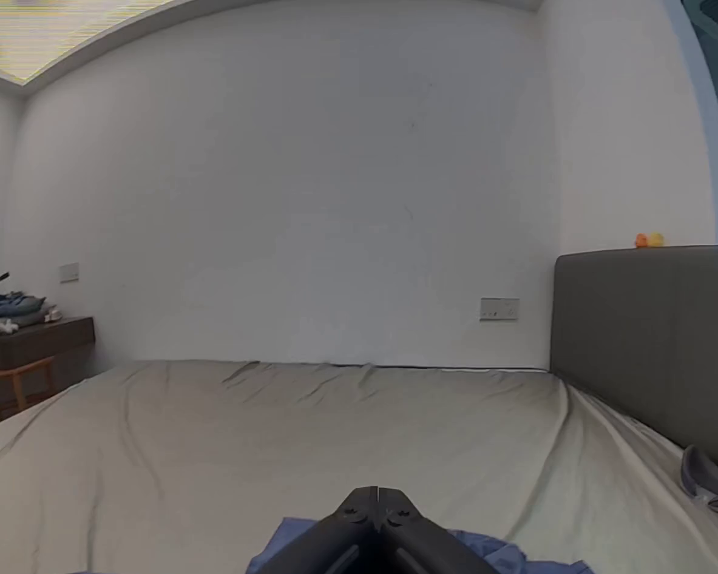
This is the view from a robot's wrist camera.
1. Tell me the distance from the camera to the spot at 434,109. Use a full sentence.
Relative to the camera, the spot at 434,109 sits at a depth of 1.39m.
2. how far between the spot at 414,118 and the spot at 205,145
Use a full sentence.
The spot at 414,118 and the spot at 205,145 are 0.93m apart.
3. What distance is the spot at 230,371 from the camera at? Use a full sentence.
The distance from the camera to the spot at 230,371 is 1.32m.
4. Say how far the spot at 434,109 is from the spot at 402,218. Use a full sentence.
The distance from the spot at 434,109 to the spot at 402,218 is 0.53m.
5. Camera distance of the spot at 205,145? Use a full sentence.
In camera coordinates, the spot at 205,145 has a depth of 1.44m.
